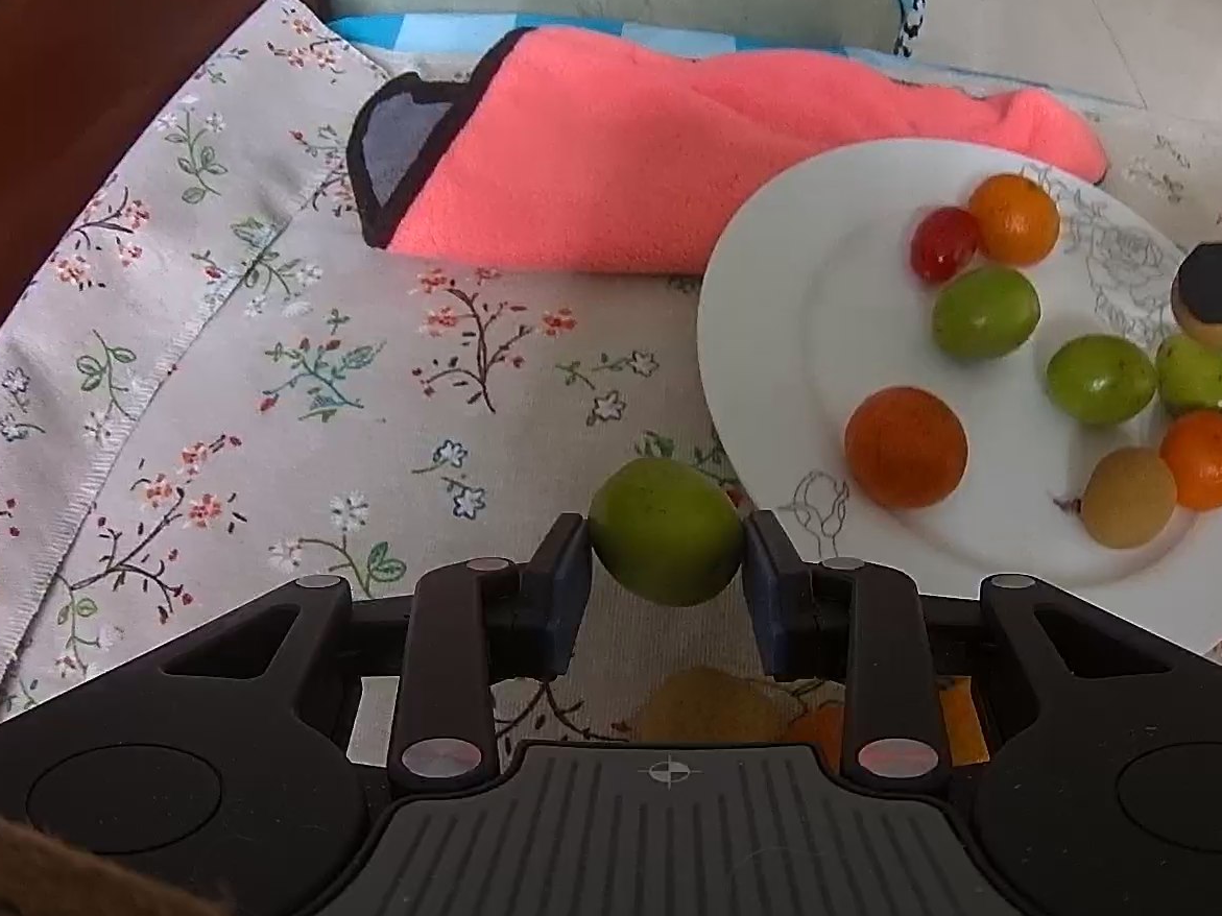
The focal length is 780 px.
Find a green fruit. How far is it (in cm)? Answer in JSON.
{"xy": [662, 528], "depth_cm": 13.5}
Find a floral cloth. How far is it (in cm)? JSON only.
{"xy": [221, 396], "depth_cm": 21.3}
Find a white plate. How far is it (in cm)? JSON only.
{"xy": [813, 303], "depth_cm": 23.5}
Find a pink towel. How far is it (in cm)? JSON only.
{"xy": [586, 151], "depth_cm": 25.1}
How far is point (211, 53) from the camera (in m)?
0.28
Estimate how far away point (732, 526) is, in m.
0.14
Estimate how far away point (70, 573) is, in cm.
17.1
